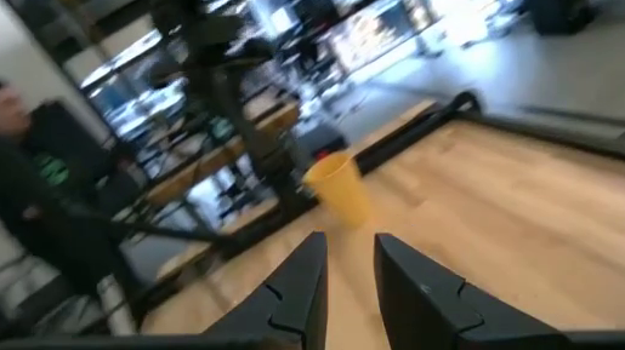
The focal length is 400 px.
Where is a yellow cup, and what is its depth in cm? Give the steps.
Position in the image: (333, 178)
Endpoints: (320, 160), (368, 217)
Size in the image = √((368 - 320)² + (217 - 160)²) = 75 px
Physical size ≈ 12.5 cm
Depth = focal length × physical size / size in the image = 400 × 12.5 / 75 = 66.7 cm
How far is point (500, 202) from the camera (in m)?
0.526
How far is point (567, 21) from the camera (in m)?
3.092
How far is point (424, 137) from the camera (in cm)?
80.4
